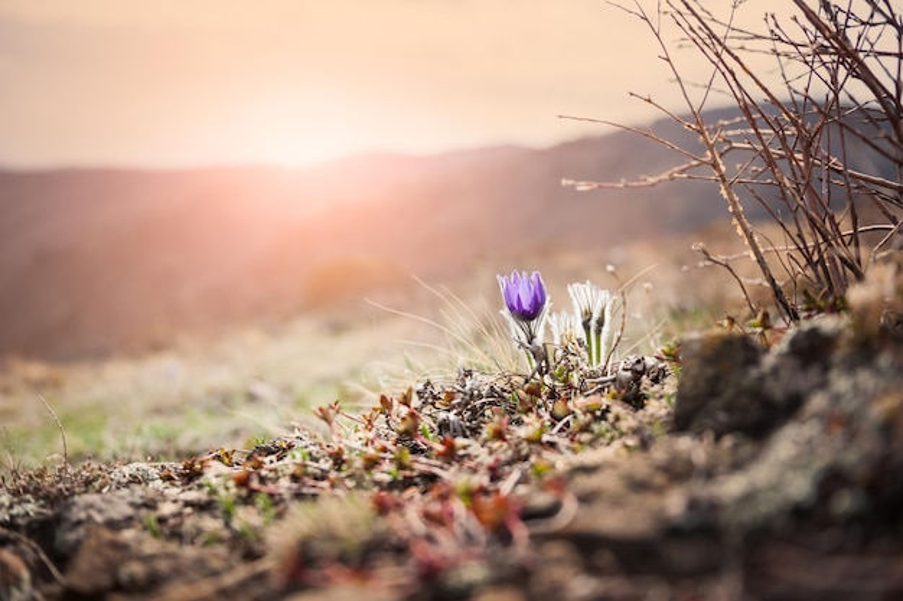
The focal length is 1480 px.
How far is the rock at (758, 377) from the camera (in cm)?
90.3
